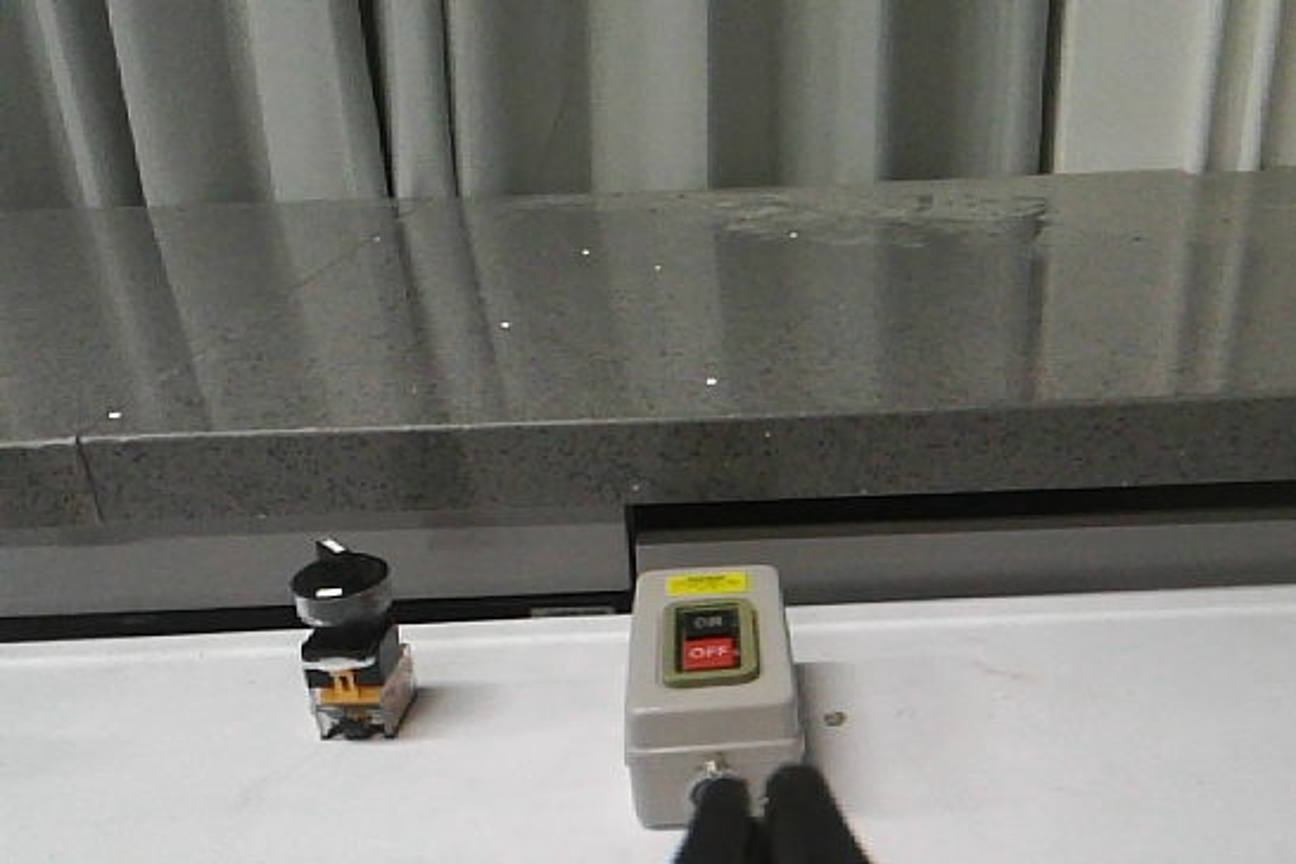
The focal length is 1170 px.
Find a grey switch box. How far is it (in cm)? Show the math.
Pixel: (715, 713)
Edge pixels: (626, 703), (794, 683)
Size in the image = sqrt((794 - 626)**2 + (703 - 683)**2) = 169 px
True size ~ 5.6 cm
Depth = focal length * true size / size in the image = 1170 * 5.6 / 169 = 38.8 cm
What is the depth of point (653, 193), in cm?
105.7
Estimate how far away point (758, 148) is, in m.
1.103
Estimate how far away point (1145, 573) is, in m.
0.545
